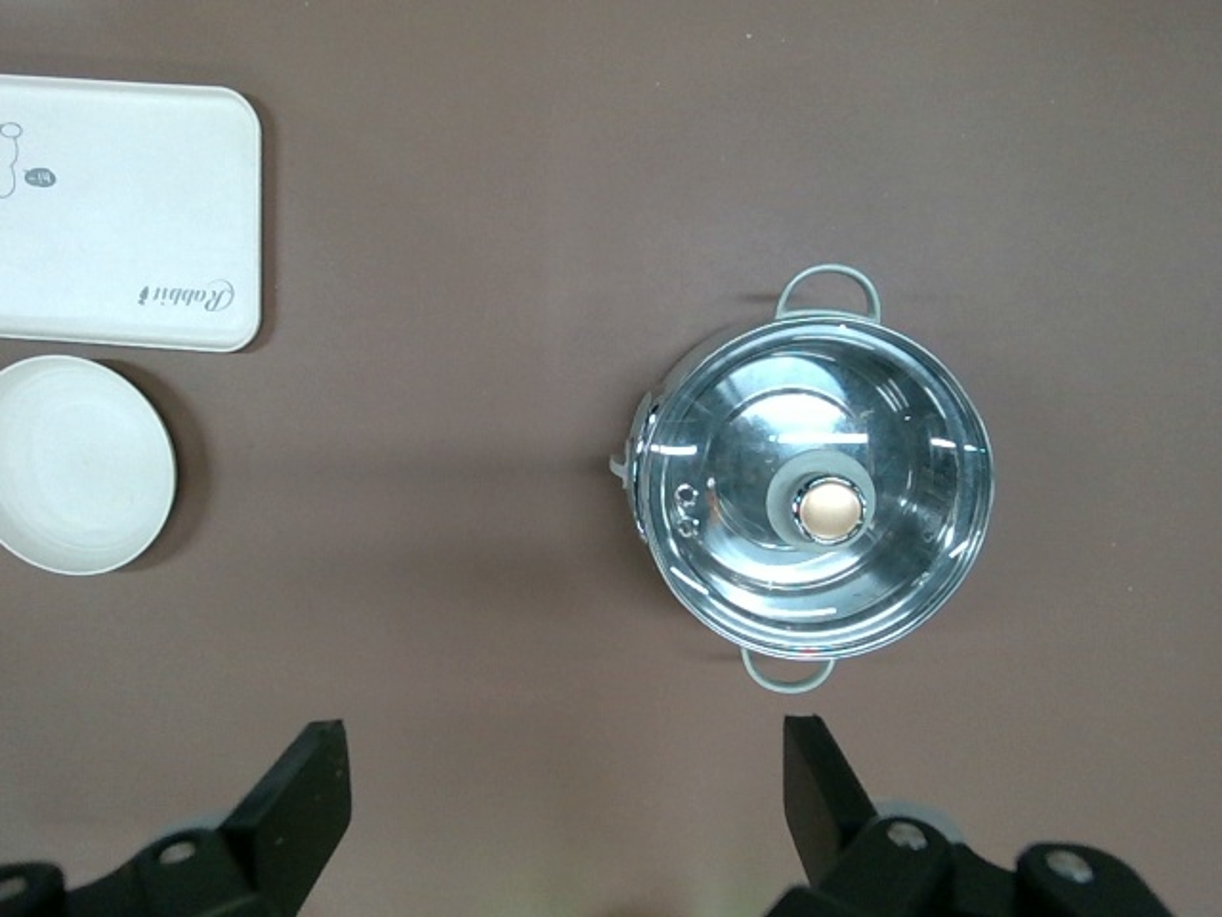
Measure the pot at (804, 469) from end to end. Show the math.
True span ≈ 24.2 cm
Endpoints: (670, 585), (955, 380)
Apparent span = √((955 − 670)² + (585 − 380)²) = 351 px
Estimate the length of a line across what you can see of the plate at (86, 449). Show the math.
True span ≈ 19.5 cm
Endpoints: (87, 362), (87, 574)
Apparent span = 574 − 362 = 212 px
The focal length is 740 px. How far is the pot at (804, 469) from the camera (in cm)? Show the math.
Distance = focal length × true span / apparent span = 740 × 24.2 / 351 = 51.0 cm
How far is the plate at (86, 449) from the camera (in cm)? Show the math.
Distance = focal length × true span / apparent span = 740 × 19.5 / 212 = 68.1 cm
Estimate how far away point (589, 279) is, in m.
0.630
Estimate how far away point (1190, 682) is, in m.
0.647
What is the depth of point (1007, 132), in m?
0.593
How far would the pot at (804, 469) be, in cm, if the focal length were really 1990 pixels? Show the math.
Distance = focal length × true span / apparent span = 1990 × 24.2 / 351 = 137.2 cm
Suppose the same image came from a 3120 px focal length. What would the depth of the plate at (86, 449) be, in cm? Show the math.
Distance = focal length × true span / apparent span = 3120 × 19.5 / 212 = 287.0 cm
